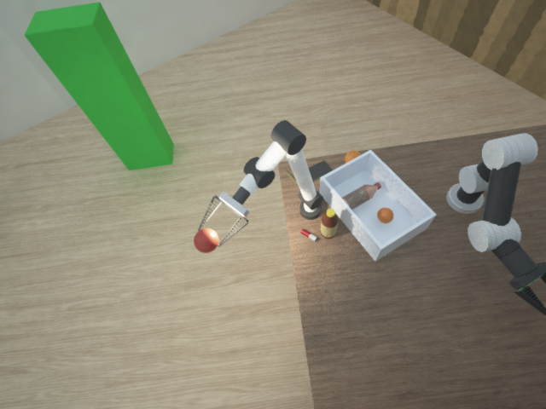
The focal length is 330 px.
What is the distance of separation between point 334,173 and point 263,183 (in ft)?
1.470

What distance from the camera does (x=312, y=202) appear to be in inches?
50.38

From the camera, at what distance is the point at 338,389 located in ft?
3.512

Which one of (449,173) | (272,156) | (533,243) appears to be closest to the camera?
(272,156)

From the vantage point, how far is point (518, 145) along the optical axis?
1.030 metres

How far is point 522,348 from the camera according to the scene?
42.65 inches

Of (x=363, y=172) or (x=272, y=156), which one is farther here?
(x=363, y=172)

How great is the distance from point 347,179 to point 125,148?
185.1 cm

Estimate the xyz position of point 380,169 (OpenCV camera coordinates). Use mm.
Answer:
(456, -147, 1399)

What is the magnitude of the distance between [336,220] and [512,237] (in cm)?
56.3

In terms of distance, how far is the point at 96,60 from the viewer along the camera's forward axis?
190.8 centimetres

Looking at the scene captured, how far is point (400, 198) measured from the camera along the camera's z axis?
1.368 metres

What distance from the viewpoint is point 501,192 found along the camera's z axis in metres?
1.060

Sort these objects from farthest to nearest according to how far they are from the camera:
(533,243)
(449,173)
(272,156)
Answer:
(449,173), (533,243), (272,156)

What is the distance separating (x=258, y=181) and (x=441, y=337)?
0.818 metres

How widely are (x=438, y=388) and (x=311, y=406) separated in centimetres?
96.6

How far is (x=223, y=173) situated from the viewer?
8.776ft

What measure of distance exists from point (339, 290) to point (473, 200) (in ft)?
2.140

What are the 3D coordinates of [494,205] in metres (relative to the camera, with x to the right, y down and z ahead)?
(0.721, 0.004, 1.071)

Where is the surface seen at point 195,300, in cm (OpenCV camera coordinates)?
(-50.7, 63.0, 215.9)

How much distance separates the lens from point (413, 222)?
1345 millimetres

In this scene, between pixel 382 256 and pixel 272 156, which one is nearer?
pixel 272 156
